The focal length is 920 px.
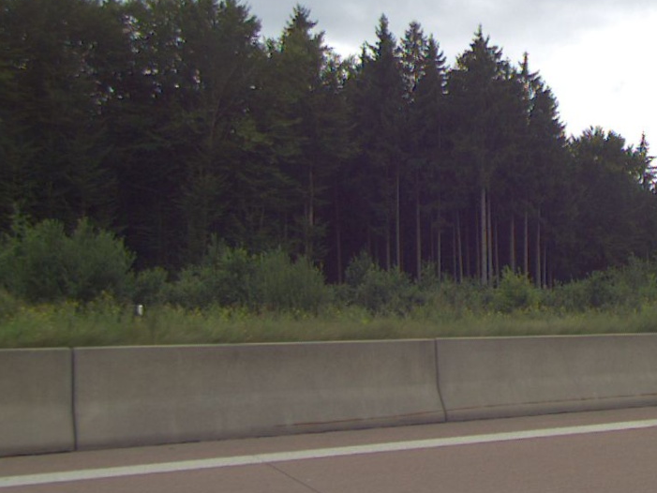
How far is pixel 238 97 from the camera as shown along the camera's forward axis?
69.7m

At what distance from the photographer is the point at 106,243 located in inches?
1655

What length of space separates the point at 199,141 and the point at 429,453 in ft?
202

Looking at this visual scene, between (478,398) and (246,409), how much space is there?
249cm

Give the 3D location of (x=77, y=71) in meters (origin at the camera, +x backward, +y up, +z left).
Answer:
(-64.49, 11.08, 16.30)

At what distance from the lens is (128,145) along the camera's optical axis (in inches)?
2665

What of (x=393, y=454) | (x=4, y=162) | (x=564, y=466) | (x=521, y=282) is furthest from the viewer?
(x=4, y=162)

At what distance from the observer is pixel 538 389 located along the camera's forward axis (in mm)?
9811

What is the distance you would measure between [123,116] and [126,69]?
207 inches

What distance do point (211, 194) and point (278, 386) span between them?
61508 millimetres

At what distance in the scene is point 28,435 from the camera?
25.5ft

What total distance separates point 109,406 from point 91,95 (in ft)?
206

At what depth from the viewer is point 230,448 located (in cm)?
764

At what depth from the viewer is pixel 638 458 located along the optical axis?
6.98 meters

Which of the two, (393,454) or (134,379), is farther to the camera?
(134,379)

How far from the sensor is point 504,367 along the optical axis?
32.1 ft

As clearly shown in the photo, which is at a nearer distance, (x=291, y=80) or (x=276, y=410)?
(x=276, y=410)

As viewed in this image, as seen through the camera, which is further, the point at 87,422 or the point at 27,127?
the point at 27,127

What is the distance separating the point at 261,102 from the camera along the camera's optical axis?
70.1 m

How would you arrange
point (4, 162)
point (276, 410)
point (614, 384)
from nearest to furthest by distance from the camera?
point (276, 410), point (614, 384), point (4, 162)

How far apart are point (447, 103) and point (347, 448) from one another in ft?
237

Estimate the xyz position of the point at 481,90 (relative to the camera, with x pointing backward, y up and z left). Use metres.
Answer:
(-75.06, 12.33, -12.64)

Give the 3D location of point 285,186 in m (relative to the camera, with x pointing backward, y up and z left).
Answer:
(-72.23, 4.42, 3.09)
